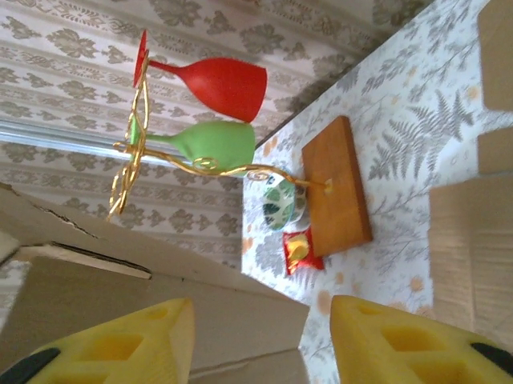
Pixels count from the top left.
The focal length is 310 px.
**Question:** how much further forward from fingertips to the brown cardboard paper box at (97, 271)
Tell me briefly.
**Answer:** 35 mm.

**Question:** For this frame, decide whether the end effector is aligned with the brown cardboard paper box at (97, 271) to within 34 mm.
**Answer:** Nope

